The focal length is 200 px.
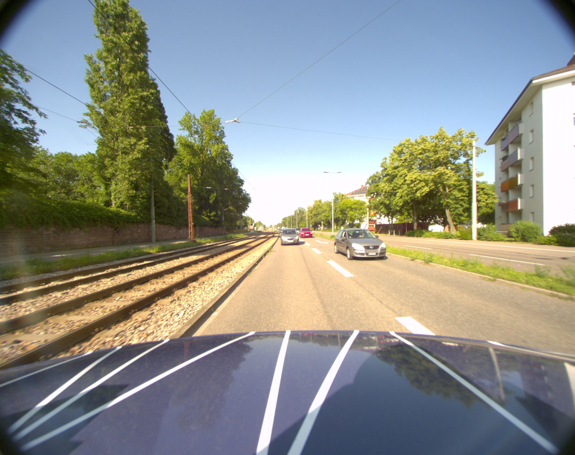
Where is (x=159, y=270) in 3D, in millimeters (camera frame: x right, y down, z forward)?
(-5383, 1669, 8392)

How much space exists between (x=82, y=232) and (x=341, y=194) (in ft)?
212

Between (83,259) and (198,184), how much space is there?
33727 mm

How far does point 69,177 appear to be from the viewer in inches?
1870

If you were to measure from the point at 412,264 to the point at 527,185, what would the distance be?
2325 cm

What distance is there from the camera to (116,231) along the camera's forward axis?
1731cm

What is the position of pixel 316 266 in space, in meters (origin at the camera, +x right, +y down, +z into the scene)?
(1.27, 1.62, 9.07)

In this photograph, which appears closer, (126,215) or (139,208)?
(126,215)

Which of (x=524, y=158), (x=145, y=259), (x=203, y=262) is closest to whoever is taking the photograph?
(x=203, y=262)

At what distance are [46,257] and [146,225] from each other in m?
10.3

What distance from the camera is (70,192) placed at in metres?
51.6

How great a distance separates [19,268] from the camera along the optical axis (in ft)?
25.7

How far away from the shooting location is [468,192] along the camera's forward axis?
69.8 ft

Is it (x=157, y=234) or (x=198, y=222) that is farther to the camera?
(x=198, y=222)

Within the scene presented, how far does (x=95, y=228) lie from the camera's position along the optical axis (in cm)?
1556

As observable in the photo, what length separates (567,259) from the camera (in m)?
9.84

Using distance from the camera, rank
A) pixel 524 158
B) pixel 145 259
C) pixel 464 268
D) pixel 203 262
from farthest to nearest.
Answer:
pixel 524 158, pixel 145 259, pixel 203 262, pixel 464 268

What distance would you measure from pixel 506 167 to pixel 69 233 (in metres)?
43.5

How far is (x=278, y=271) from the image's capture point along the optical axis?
793cm

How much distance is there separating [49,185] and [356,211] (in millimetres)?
70012

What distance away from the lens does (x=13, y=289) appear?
607cm

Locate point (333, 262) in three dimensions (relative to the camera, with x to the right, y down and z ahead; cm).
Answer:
(217, 158, 988)

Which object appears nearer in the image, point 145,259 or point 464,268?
point 464,268
